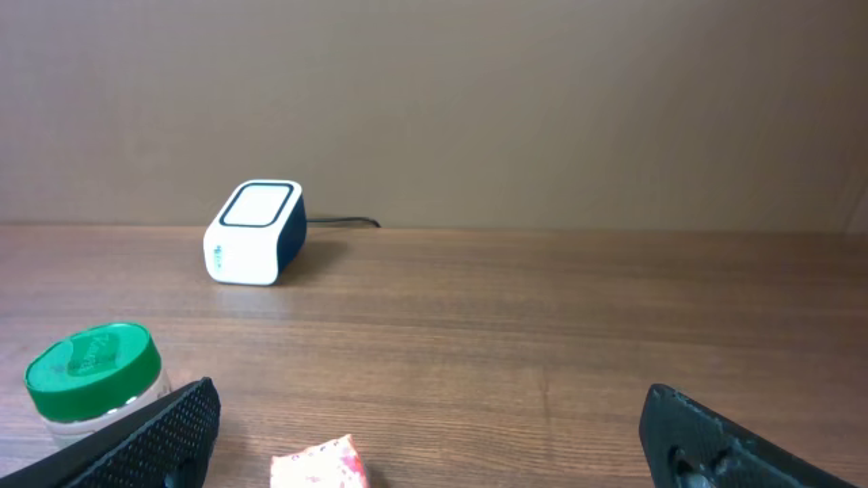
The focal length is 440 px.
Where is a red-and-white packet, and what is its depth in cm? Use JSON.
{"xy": [327, 466], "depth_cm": 25.5}
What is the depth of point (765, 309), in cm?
43.9
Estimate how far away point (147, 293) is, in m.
0.494
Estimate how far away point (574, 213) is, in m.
0.608
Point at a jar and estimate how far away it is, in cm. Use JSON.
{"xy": [95, 378], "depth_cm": 25.1}
